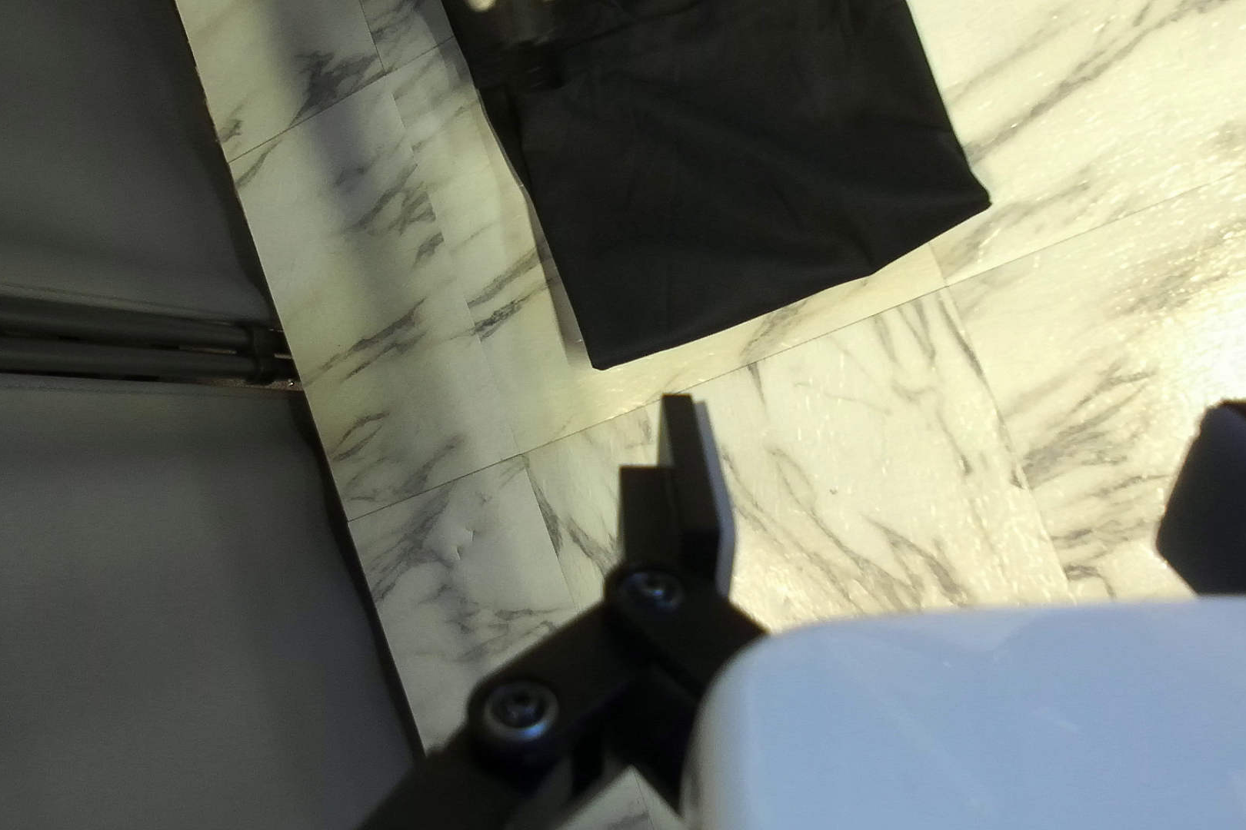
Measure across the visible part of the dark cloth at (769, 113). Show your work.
Physical span ~ 26.5 cm
Endpoints: (536, 209), (922, 51)
Apparent span = sqrt((922 - 536)**2 + (209 - 51)**2) = 417 px
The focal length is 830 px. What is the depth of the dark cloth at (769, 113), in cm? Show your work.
Distance from the camera = focal length * physical span / apparent span = 830 * 26.5 / 417 = 52.7 cm
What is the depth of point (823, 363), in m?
0.543
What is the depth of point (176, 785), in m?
0.455
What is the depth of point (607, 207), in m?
0.573
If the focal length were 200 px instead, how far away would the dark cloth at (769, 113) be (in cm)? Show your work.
Distance from the camera = focal length * physical span / apparent span = 200 * 26.5 / 417 = 12.7 cm
